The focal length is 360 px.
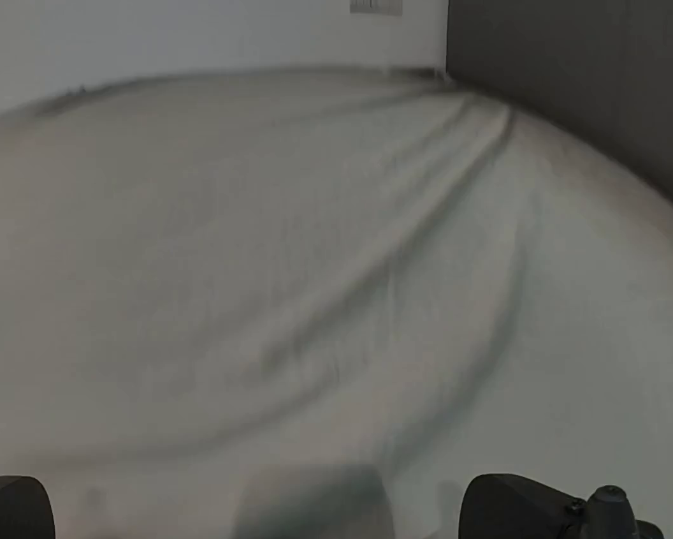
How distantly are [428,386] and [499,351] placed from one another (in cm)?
4.8

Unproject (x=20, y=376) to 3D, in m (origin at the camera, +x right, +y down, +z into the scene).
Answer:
(-0.151, 0.050, 0.123)

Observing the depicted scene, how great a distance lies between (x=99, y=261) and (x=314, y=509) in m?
0.197

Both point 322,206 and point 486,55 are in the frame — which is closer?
point 322,206

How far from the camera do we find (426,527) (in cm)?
10.1

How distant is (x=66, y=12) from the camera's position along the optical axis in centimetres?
74.5

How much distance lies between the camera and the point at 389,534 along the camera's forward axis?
0.098m

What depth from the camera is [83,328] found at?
153mm

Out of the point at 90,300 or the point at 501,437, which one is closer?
the point at 501,437

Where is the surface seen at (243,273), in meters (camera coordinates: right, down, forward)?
(-0.052, 0.002, 0.199)

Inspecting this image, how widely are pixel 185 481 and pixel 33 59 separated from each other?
1.412 meters

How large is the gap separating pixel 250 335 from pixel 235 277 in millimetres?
45

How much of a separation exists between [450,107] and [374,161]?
0.380 metres

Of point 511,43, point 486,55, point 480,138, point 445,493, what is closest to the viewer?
point 445,493

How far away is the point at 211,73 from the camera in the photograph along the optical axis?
947 mm

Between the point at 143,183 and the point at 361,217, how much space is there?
201 mm

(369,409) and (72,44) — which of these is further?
(72,44)

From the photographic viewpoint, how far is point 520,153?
1.473ft

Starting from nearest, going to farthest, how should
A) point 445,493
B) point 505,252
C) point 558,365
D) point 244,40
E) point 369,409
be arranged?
point 445,493 < point 369,409 < point 558,365 < point 505,252 < point 244,40

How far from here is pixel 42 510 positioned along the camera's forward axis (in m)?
0.053

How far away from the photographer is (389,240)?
0.781ft

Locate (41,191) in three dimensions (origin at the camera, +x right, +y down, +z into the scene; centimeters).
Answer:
(-30.5, -9.2, 29.0)

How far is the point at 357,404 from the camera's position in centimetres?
13.9
